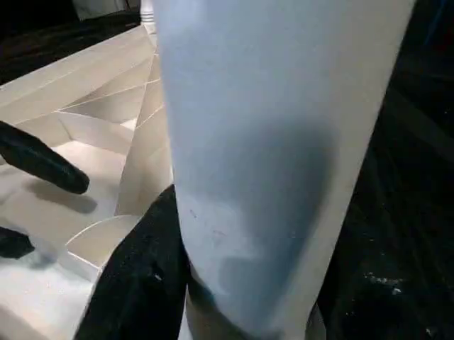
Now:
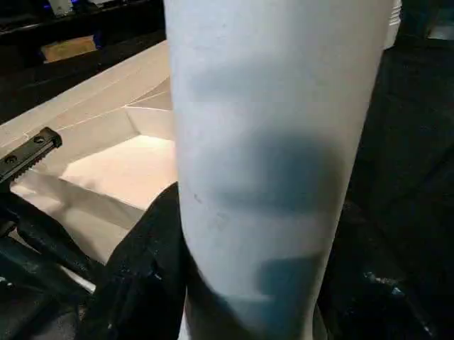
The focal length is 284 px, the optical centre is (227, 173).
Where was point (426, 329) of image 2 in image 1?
on the gripper
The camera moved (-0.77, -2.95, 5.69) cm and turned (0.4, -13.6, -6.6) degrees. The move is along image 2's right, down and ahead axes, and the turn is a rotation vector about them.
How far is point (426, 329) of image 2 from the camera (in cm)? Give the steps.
In image 1: it moves with the camera, so can't triangulate
Depth by eye ≈ 5.5 cm
